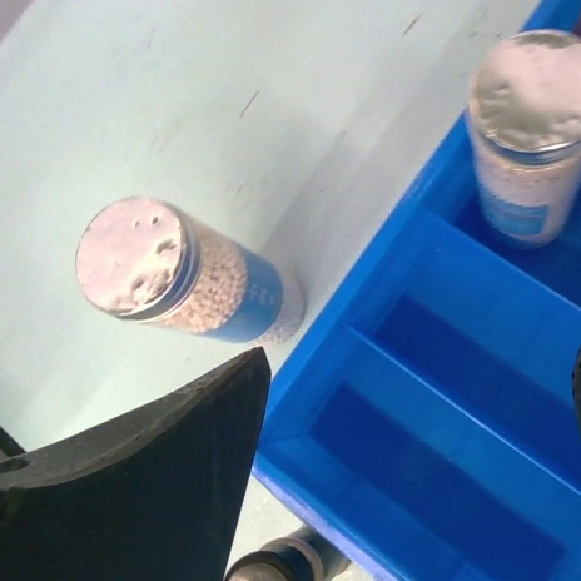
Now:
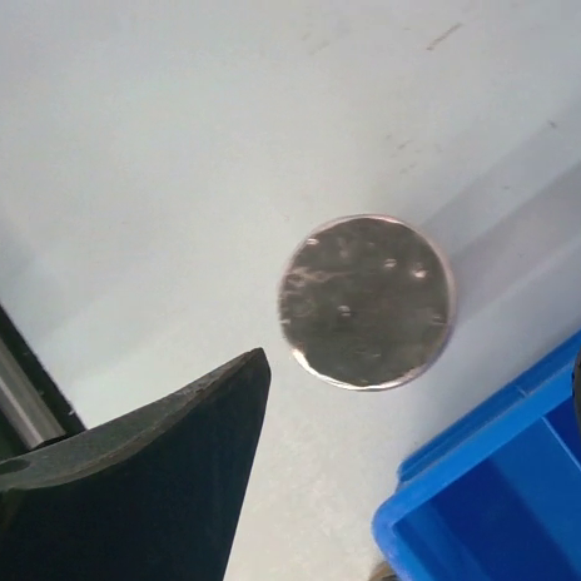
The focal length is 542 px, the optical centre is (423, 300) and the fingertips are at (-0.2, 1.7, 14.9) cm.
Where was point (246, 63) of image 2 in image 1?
[117, 172]
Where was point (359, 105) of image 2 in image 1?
[203, 172]
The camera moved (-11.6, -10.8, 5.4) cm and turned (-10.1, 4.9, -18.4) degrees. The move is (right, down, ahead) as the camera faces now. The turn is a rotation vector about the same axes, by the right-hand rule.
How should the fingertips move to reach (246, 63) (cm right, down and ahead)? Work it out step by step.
Same point in image 1: (117, 172)
Lens distortion: small
Corrected for the turn = (117, 172) rotated by (10.1, -4.9, 18.4) degrees = (107, -56)
Shift in x = 107 − 246 = -139 px
Pixels from centre = 107 − 423 = -316 px
Depth = (focal length × move right − pixels from centre × move ahead) / shift = (542 × (-11.6) − (-316) × 5.4) / (-139) = (-6287.2 − (-1706.4)) / (-139) = -4580.8 / (-139) = 33.0 cm
Right of the camera ≈ -10.9 cm
Down from the camera ≈ -14.5 cm
Offset = (right, down, depth) − fingertips = (-10.9, -14.5, 33.0) − (-0.2, 1.7, 14.9) = (-10.7, -16.2, 18.1) cm
Between the fingers? no
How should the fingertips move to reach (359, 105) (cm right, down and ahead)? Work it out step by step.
Same point in image 1: (203, 172)
Lens distortion: small
Corrected for the turn = (203, 172) rotated by (10.1, -4.9, 18.4) degrees = (204, -20)
Shift in x = 204 − 359 = -155 px
Pixels from centre = 204 − 423 = -219 px
Depth = (focal length × move right − pixels from centre × move ahead) / shift = (542 × (-11.6) − (-219) × 5.4) / (-155) = (-6287.2 − (-1182.6)) / (-155) = -5104.6 / (-155) = 32.9 cm
Right of the camera = (x − centre x) × depth / focal length = (359 − 423) × 32.9 / 542 = -3.9 cm
Down from the camera = (y − centre y) × depth / focal length = (105 − 300) × 32.9 / 542 = -11.8 cm
Offset = (right, down, depth) − fingertips = (-3.9, -11.8, 32.9) − (-0.2, 1.7, 14.9) = (-3.7, -13.5, 18.0) cm
Between the fingers? no
